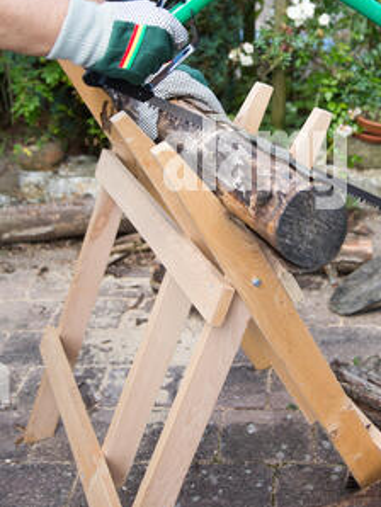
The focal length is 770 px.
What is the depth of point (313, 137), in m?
1.979
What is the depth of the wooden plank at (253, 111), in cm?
221.3
